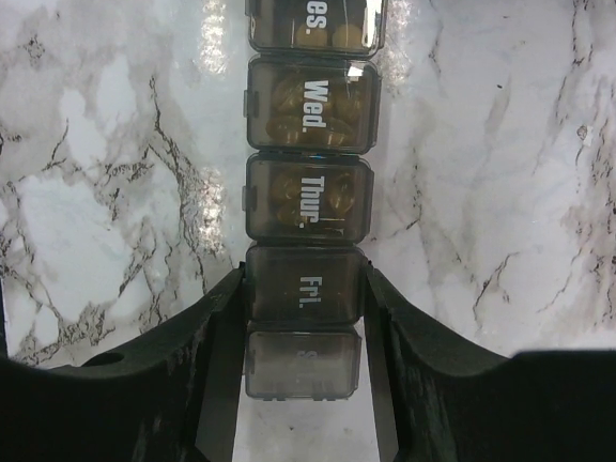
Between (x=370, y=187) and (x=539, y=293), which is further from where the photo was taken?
(x=539, y=293)

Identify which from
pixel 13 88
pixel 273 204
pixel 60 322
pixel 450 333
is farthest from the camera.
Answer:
pixel 60 322

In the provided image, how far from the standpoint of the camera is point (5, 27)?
5.71 inches

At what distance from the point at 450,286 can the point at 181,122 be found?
117mm

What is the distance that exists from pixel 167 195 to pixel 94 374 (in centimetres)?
10.2

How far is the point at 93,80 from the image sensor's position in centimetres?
14.8

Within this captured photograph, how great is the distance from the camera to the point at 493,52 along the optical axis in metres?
0.139

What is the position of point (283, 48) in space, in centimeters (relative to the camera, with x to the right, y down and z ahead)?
(-0.7, -5.2, 11.9)

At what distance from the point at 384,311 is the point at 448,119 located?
7.9 centimetres

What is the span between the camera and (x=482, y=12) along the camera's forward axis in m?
0.136

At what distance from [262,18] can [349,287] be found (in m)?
0.085

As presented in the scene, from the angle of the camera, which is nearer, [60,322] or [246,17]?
[246,17]

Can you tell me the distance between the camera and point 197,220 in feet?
0.522

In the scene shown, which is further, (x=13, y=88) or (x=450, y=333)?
(x=13, y=88)

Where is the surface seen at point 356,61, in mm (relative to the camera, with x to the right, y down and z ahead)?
(15, -51, 124)

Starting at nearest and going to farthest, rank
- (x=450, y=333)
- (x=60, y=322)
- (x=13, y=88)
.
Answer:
(x=450, y=333) < (x=13, y=88) < (x=60, y=322)

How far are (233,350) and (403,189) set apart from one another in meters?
0.081

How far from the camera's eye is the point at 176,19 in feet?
0.465

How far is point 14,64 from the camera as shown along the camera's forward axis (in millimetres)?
148

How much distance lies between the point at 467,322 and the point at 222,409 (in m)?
0.102

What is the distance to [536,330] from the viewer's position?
16.4cm

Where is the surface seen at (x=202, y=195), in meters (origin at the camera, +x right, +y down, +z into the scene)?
(-0.039, -0.013, 0.157)

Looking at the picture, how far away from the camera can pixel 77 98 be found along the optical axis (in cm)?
15.0
